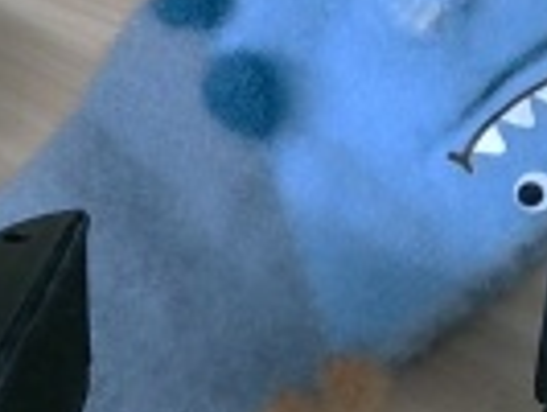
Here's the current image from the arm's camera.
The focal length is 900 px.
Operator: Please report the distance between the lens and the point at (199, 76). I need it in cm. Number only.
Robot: 14.4
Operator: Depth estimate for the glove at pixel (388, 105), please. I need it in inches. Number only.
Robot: 5.5
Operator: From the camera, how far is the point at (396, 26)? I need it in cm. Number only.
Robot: 14.0
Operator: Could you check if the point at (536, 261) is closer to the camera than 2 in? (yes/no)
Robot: No
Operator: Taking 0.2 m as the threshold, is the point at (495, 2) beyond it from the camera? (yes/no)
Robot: No
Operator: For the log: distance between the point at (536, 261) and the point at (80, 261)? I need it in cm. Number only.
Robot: 7.1
